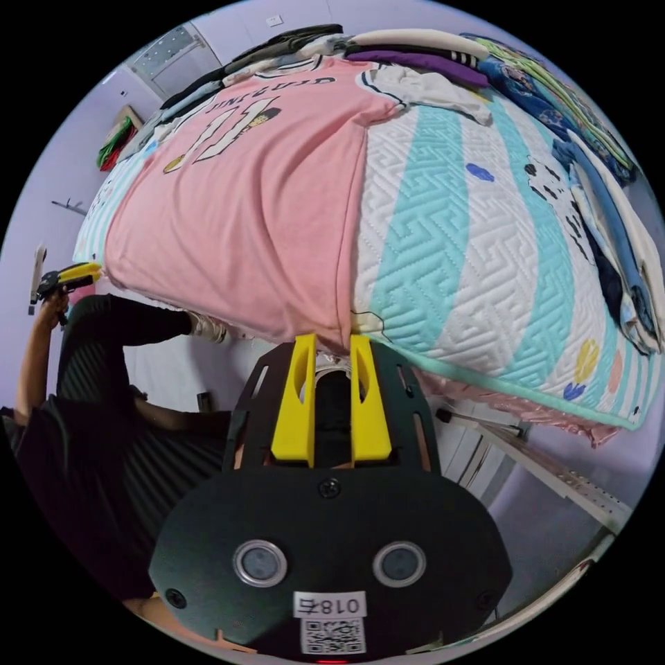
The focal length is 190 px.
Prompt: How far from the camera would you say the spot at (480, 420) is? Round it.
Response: 48 cm

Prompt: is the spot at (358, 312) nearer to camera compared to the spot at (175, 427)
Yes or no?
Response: yes

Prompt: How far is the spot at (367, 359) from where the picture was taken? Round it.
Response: 10 cm

